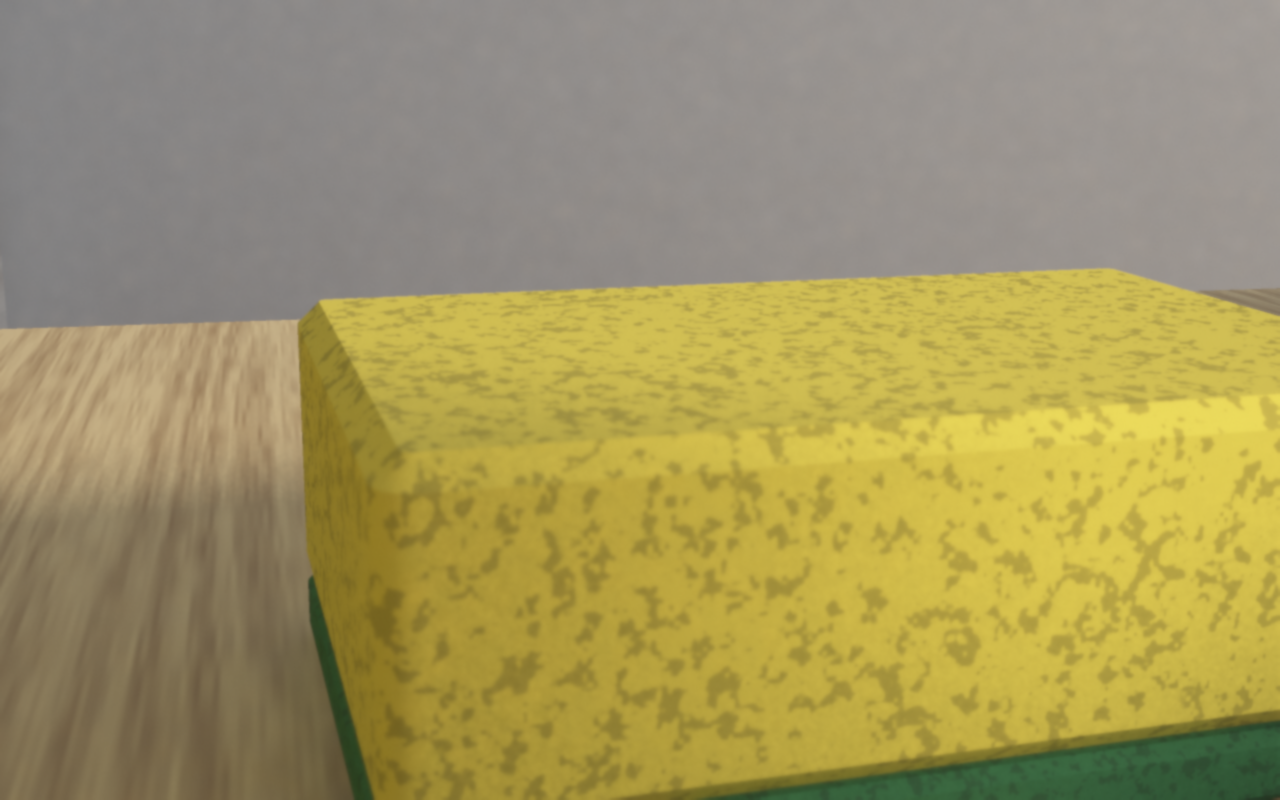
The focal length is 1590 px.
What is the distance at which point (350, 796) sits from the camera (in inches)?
4.72

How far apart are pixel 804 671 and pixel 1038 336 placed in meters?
0.042

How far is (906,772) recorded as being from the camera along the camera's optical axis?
0.367 feet

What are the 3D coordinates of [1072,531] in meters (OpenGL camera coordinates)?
(0.030, -0.009, -0.109)

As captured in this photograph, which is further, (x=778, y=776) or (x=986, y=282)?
(x=986, y=282)

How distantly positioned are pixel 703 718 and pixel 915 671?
0.015 metres

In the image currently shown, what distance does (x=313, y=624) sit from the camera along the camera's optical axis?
0.479 feet

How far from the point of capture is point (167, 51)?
3196 millimetres

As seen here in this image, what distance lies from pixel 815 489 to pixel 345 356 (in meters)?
0.041

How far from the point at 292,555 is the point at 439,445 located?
0.079 metres

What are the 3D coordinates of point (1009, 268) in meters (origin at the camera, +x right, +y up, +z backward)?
(0.649, 0.231, -2.788)

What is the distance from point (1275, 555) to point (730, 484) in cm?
4.3

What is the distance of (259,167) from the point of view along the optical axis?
3193 mm

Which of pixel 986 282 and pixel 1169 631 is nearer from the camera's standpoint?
pixel 1169 631

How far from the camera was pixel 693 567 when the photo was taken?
0.101 meters

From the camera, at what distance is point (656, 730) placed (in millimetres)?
103

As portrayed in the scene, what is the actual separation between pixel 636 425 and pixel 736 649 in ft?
0.053

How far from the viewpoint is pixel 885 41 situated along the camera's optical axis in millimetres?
2764

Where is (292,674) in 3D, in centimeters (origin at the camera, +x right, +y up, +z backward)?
(-3.1, -2.4, -14.1)

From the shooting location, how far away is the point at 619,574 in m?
0.100
